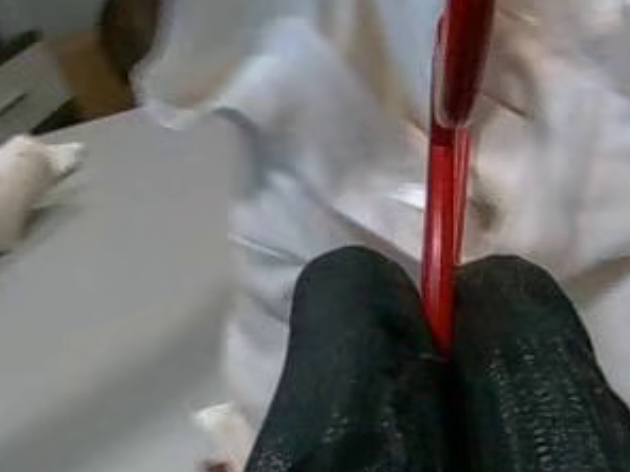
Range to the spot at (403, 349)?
About 7.2 centimetres

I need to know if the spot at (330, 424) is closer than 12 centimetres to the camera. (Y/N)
Y

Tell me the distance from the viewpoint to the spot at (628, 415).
About 6.7 centimetres

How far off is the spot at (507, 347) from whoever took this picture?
About 7.3 centimetres

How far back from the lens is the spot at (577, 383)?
About 6.7 centimetres

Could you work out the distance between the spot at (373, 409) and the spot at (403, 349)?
About 0.9 centimetres

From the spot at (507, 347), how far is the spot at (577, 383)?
About 0.7 centimetres

